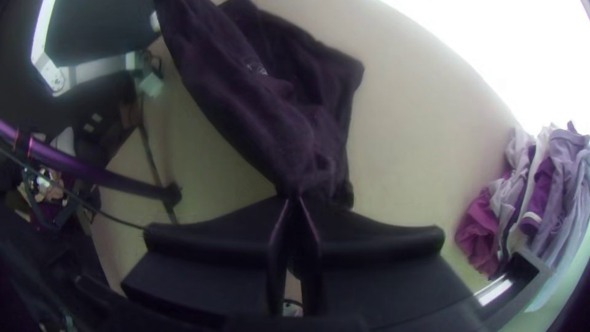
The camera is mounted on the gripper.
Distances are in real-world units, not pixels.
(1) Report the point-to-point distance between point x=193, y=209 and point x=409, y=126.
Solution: 0.444 m.
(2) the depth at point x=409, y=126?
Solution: 0.354 m.
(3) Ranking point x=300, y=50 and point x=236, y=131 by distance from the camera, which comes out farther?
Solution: Point x=300, y=50.
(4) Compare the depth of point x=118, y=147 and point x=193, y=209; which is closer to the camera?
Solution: Point x=193, y=209.
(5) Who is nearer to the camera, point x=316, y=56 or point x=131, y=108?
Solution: Point x=316, y=56.
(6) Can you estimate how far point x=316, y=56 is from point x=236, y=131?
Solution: 0.340 m.
